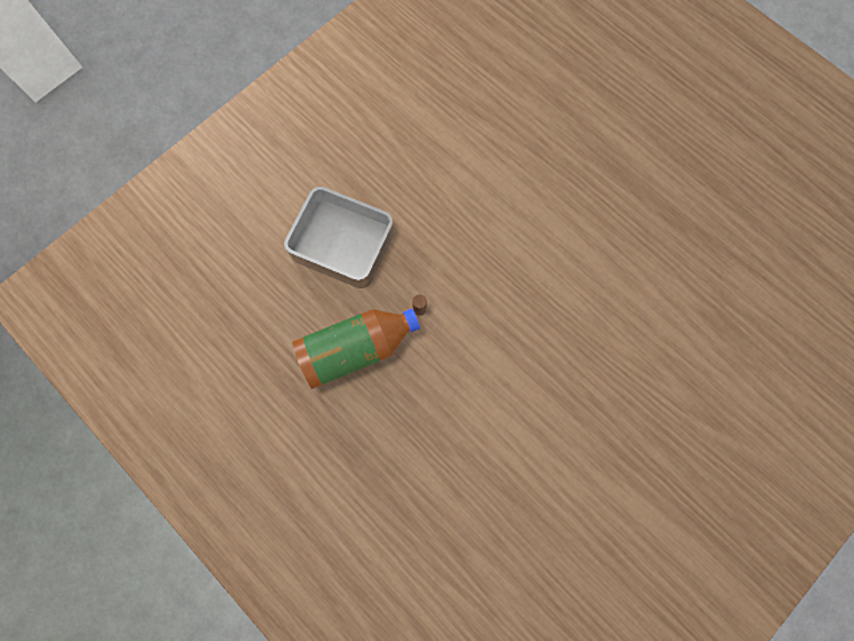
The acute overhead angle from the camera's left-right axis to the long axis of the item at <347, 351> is 23 degrees.
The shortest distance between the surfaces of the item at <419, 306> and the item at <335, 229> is 0.07 m.
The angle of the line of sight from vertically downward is 15 degrees.
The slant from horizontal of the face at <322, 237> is 0 degrees.
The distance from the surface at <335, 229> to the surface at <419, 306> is 0.18 m.
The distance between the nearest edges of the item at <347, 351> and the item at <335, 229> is 0.05 m.
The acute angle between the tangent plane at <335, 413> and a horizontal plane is 0 degrees.
